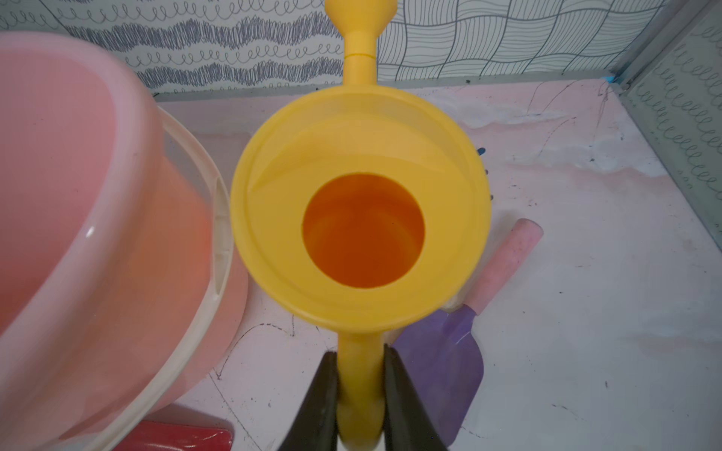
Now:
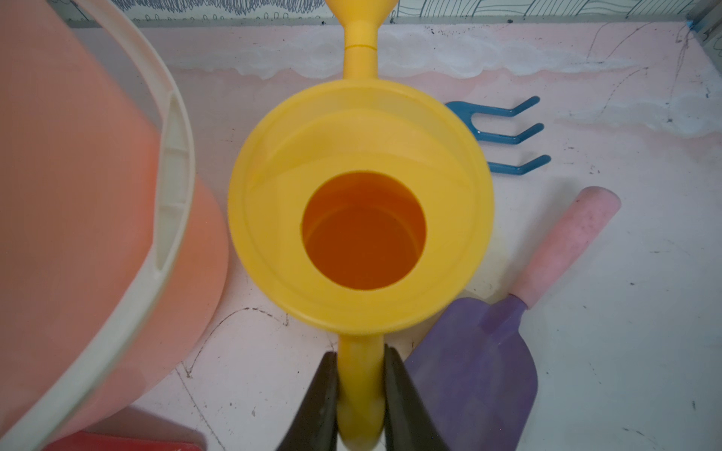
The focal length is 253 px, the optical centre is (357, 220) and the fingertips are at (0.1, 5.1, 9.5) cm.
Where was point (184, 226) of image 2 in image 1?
[229, 266]
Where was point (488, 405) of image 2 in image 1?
[446, 391]
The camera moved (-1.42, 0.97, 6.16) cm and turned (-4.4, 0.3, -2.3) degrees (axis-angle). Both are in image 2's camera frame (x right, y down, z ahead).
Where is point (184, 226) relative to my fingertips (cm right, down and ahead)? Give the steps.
Match in image 1: (229, 266)
Lens distortion: small
Without the rotation = (229, 266) rotated by (4.4, -0.3, 2.3) degrees = (227, 241)
Disparity in x = 227 − 184 = 43 px
Pixels from centre = 227 − 357 = -130 px
Depth = (focal length × move right − pixels from centre × move ahead) ÷ disparity = (253 × (-1.42) − (-130) × 6.16) ÷ 43 = (-359.26 − (-800.8)) ÷ 43 = 441.54 ÷ 43 = 10.3 cm
Right of the camera = (x − centre x) × depth ÷ focal length = (184 − 357) × 10.3 ÷ 253 = -7.0 cm
Down from the camera = (y − centre y) × depth ÷ focal length = (226 − 220) × 10.3 ÷ 253 = 0.2 cm
Offset = (right, down, depth) − fingertips = (-7.0, 0.2, 10.3) − (0.1, 5.1, 9.5) = (-7.1, -4.9, 0.8) cm
Between the fingers? no
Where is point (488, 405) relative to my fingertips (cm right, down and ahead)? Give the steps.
Match in image 1: (446, 391)
Lens distortion: small
Without the rotation = (446, 391) rotated by (4.4, -0.3, 2.3) degrees = (434, 367)
Disparity in x = 434 − 488 = -54 px
Pixels from centre = 434 − 357 = 77 px
Depth = (focal length × move right − pixels from centre × move ahead) ÷ disparity = (253 × (-1.42) − 77 × 6.16) ÷ (-54) = (-359.26 − 474.32) ÷ (-54) = -833.58 ÷ (-54) = 15.4 cm
Right of the camera ≈ 8.0 cm
Down from the camera ≈ 10.6 cm
Offset = (right, down, depth) − fingertips = (8.0, 10.6, 15.4) − (0.1, 5.1, 9.5) = (7.9, 5.5, 5.9) cm
Between the fingers? no
